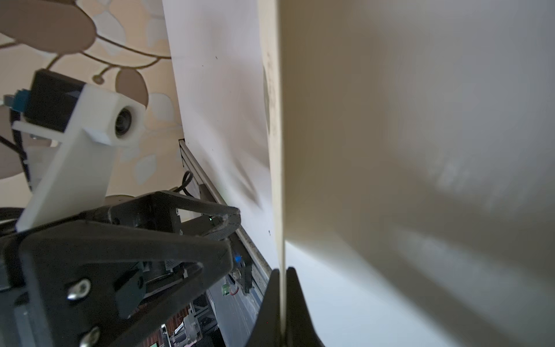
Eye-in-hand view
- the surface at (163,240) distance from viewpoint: 113 millimetres.
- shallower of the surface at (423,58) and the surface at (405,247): The surface at (423,58).
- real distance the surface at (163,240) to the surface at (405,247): 126 millimetres.
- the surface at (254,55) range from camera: 142 millimetres.
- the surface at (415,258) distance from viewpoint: 81 millimetres.
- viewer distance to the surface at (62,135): 114 millimetres.
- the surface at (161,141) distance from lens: 516 millimetres.
